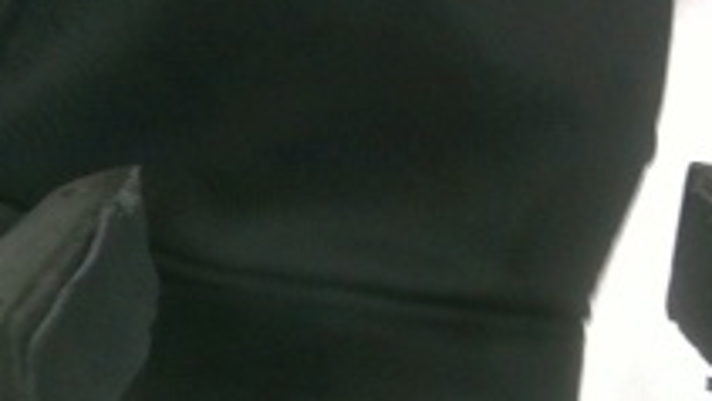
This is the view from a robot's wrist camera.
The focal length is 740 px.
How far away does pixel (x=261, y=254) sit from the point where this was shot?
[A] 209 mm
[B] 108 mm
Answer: B
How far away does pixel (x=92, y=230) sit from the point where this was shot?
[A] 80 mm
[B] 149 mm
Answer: A
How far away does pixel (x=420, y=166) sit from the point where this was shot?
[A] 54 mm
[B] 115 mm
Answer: B
